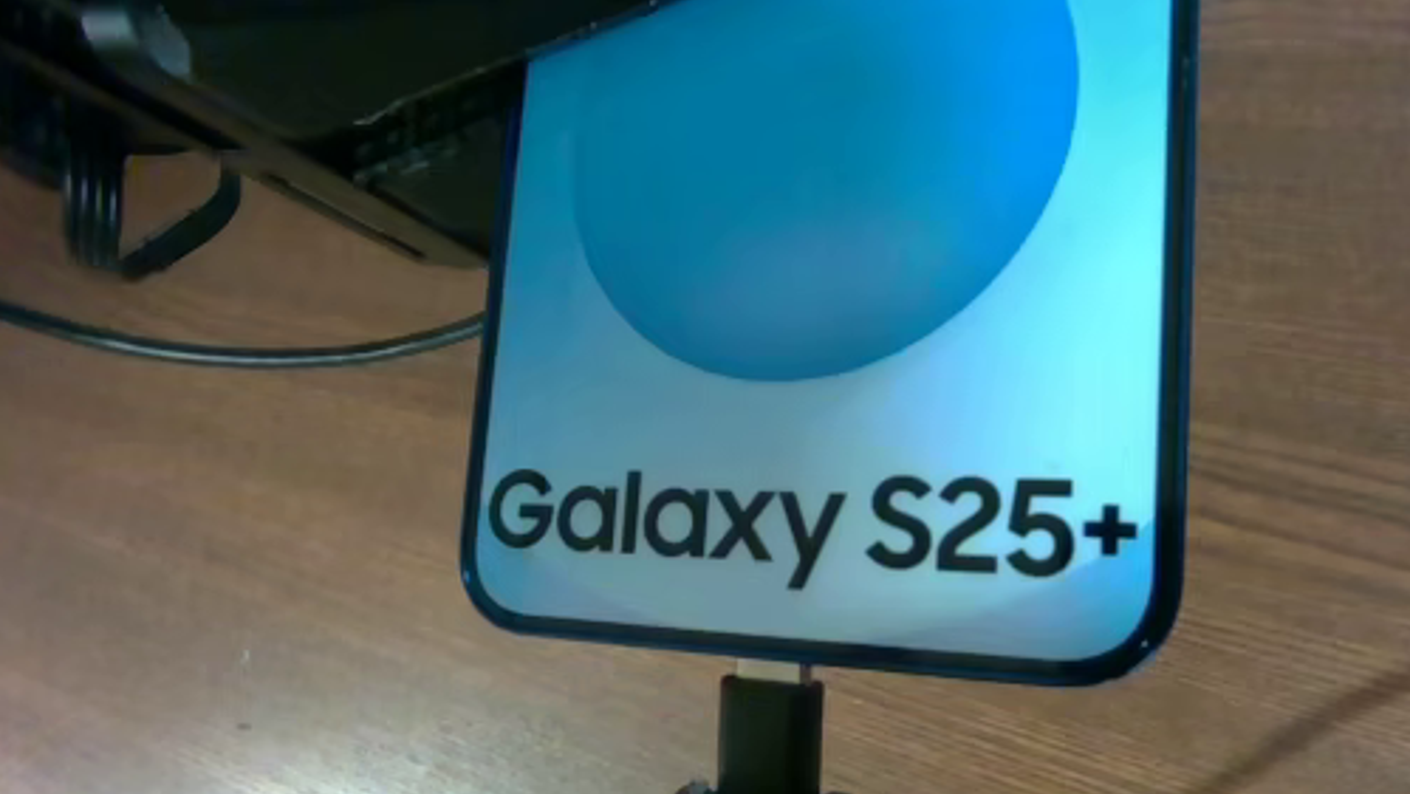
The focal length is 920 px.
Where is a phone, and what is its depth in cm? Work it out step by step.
Position in the image: (834, 419)
Opposite edges: (490, 321), (1185, 341)
Size in the image = sqrt((1185 - 490)**2 + (341 - 321)**2) = 695 px
Real size ~ 7.5 cm
Distance = focal length * real size / size in the image = 920 * 7.5 / 695 = 9.9 cm
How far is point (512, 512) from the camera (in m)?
0.10
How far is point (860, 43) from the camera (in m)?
0.10
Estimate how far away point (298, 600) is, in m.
0.38
